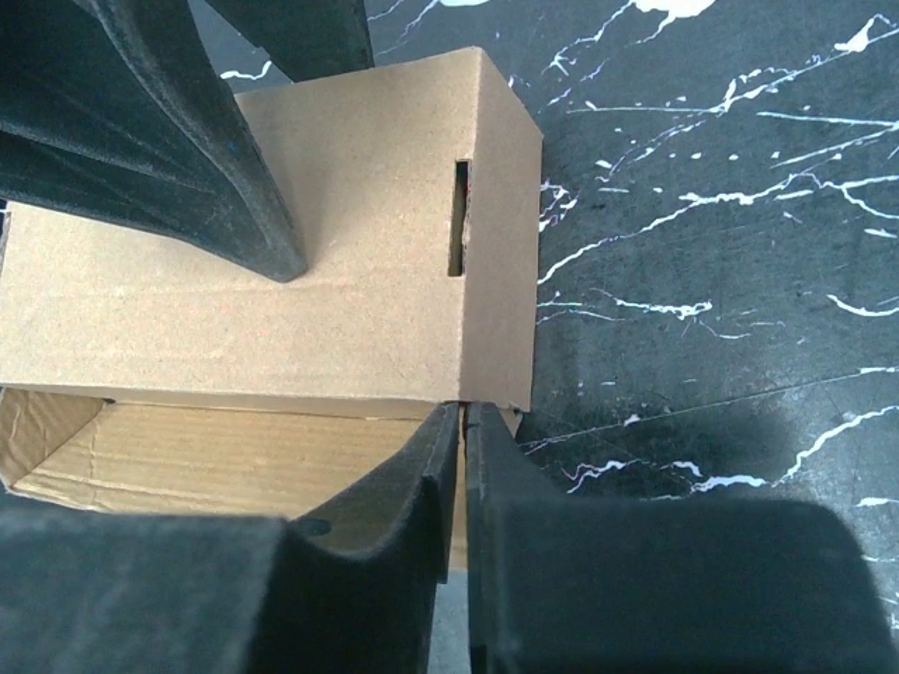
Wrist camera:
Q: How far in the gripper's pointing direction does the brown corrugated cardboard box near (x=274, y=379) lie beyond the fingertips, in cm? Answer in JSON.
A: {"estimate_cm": 1.4}
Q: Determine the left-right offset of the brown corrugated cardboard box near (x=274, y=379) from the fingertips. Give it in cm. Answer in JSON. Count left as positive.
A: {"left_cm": 4.9}
